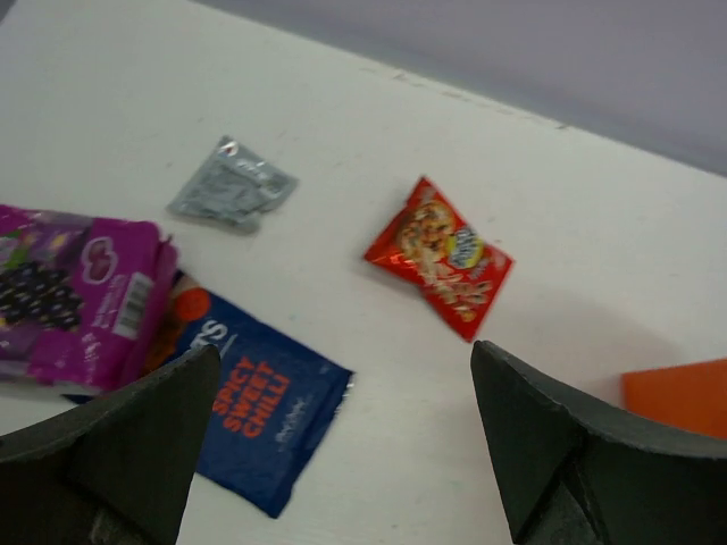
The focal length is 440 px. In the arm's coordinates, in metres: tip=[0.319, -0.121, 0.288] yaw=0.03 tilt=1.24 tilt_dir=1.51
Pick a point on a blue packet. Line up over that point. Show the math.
Blue packet: pixel (266, 414)
Where the gripper would land: (278, 413)
Offset right in the image ≈ -0.010 m
Offset up in the image ≈ -0.002 m
Image right, in the arm's axes = (cos(yaw), sin(yaw)) = (cos(0.03), sin(0.03)) = (1.000, 0.030)
Image up, in the arm's axes = (-sin(yaw), cos(yaw)) = (-0.030, 1.000)
Move = offset right * image right + offset up * image up = -0.010 * (1.000, 0.030) + (-0.002) * (-0.030, 1.000) = (-0.010, -0.002) m
Target = tip + move = (0.319, -0.121) + (-0.010, -0.002) = (0.309, -0.123) m
Distance to move = sqrt((-0.010)^2 + (-0.002)^2) = 0.010 m
Already lined up (within 0.02 m)? 0.010 < 0.02, so yes
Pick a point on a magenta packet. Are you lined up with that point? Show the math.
Magenta packet: pixel (81, 290)
Where the gripper would land: (278, 413)
Offset right in the image ≈ -0.152 m
Offset up in the image ≈ 0.078 m
Image right, in the arm's axes = (cos(yaw), sin(yaw)) = (cos(0.03), sin(0.03)) = (1.000, 0.030)
Image up, in the arm's axes = (-sin(yaw), cos(yaw)) = (-0.030, 1.000)
Move = offset right * image right + offset up * image up = -0.152 * (1.000, 0.030) + 0.078 * (-0.030, 1.000) = (-0.154, 0.073) m
Target = tip + move = (0.319, -0.121) + (-0.154, 0.073) = (0.165, -0.048) m
Distance to move = sqrt((-0.154)^2 + 0.073^2) = 0.170 m
Lined up (within 0.02 m)? 0.170 >= 0.02, so no
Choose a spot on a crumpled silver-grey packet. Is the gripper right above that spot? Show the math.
Crumpled silver-grey packet: pixel (233, 183)
Where the gripper would land: (278, 413)
Offset right in the image ≈ -0.060 m
Offset up in the image ≈ 0.219 m
Image right, in the arm's axes = (cos(yaw), sin(yaw)) = (cos(0.03), sin(0.03)) = (1.000, 0.030)
Image up, in the arm's axes = (-sin(yaw), cos(yaw)) = (-0.030, 1.000)
Move = offset right * image right + offset up * image up = -0.060 * (1.000, 0.030) + 0.219 * (-0.030, 1.000) = (-0.067, 0.217) m
Target = tip + move = (0.319, -0.121) + (-0.067, 0.217) = (0.252, 0.096) m
Distance to move = sqrt((-0.067)^2 + 0.217^2) = 0.227 m
Lined up (within 0.02 m)? 0.227 >= 0.02, so no
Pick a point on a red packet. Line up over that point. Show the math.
Red packet: pixel (441, 256)
Where the gripper would land: (278, 413)
Offset right in the image ≈ 0.146 m
Offset up in the image ≈ 0.150 m
Image right, in the arm's axes = (cos(yaw), sin(yaw)) = (cos(0.03), sin(0.03)) = (1.000, 0.030)
Image up, in the arm's axes = (-sin(yaw), cos(yaw)) = (-0.030, 1.000)
Move = offset right * image right + offset up * image up = 0.146 * (1.000, 0.030) + 0.150 * (-0.030, 1.000) = (0.141, 0.154) m
Target = tip + move = (0.319, -0.121) + (0.141, 0.154) = (0.460, 0.033) m
Distance to move = sqrt(0.141^2 + 0.154^2) = 0.209 m
Already lined up (within 0.02 m)? 0.209 >= 0.02, so no
